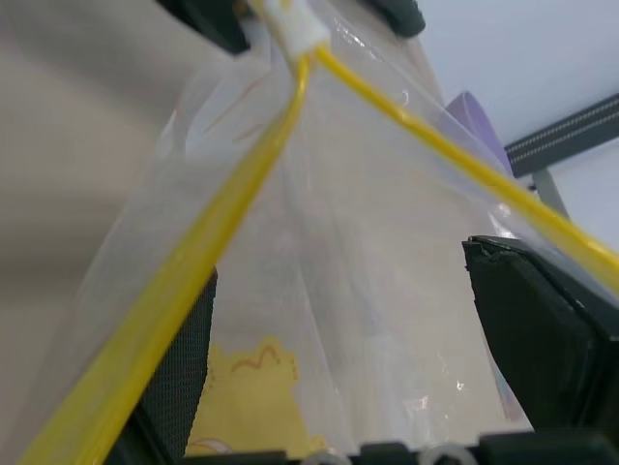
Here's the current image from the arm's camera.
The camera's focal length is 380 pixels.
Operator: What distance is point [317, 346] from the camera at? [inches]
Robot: It's about 7.4 in away.
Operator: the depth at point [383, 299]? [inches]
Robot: Roughly 9.6 in.
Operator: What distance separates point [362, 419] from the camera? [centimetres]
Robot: It's 20.8 cm away.
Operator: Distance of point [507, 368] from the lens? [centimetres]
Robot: It's 8.0 cm away.
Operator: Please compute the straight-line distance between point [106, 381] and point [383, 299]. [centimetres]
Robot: Around 19.8 cm, point to point.
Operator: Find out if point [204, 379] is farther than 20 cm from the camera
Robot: No.
